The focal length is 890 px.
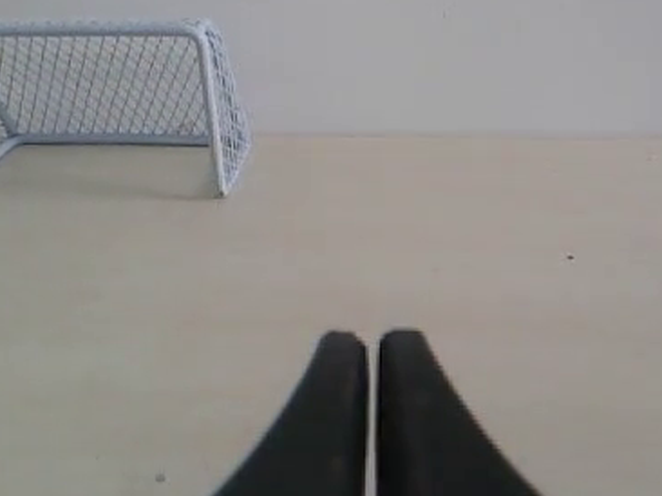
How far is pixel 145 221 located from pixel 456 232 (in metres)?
0.21

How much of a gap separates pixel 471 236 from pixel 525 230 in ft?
0.12

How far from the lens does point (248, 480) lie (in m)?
0.08

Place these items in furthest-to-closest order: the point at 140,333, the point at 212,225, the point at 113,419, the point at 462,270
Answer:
the point at 212,225, the point at 462,270, the point at 140,333, the point at 113,419

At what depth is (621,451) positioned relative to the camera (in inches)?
15.77

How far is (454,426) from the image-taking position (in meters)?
0.09

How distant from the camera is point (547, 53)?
2.087 ft

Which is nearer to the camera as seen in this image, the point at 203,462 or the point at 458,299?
the point at 203,462

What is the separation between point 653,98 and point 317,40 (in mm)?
254

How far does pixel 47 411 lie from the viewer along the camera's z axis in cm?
45.1

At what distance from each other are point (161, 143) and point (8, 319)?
22.6 centimetres

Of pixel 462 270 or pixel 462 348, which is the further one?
pixel 462 270

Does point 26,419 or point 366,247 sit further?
point 366,247

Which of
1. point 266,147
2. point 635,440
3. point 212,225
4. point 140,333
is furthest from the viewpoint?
point 266,147

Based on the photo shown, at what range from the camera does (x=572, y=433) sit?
0.41 meters

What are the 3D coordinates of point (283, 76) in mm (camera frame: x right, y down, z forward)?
(-37, -132, 680)

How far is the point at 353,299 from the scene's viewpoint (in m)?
0.51

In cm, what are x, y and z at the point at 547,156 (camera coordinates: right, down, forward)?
(16.0, -6.7, 65.0)

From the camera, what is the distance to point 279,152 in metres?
0.68

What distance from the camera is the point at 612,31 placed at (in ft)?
2.03

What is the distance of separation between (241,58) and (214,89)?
11.0 cm

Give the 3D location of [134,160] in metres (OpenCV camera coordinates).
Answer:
(-0.149, -0.067, 0.685)

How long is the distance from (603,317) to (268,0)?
1.101 ft
